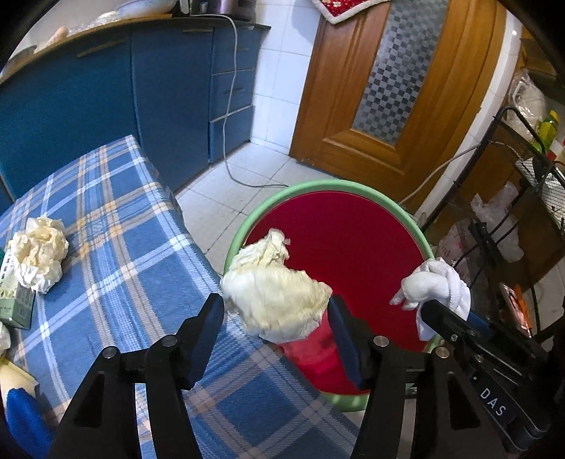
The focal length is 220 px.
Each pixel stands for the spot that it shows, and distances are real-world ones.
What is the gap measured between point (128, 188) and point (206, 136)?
85.8 cm

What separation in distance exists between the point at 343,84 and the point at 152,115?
0.826 metres

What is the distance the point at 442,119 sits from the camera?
707mm

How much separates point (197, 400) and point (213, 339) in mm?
46

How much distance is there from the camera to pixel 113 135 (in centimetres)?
45.9

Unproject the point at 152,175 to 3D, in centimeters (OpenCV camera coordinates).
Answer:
(-13.8, -7.2, 20.4)

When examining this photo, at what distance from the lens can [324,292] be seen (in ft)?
0.383

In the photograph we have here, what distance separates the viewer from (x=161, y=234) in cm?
15.9

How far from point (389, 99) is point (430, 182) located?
0.516 meters

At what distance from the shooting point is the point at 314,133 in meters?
1.051

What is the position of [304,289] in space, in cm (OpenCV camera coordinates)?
(1.4, 2.5, 11.0)

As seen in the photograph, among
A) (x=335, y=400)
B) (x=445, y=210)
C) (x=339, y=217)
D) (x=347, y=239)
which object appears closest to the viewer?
(x=335, y=400)

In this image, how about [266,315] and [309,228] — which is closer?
[266,315]

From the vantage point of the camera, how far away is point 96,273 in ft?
0.417

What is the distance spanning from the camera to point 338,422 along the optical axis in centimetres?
9.5

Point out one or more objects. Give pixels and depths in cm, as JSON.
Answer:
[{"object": "basin", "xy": [328, 185], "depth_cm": 25.3}]

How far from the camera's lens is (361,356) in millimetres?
68

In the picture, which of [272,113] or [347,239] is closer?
[347,239]
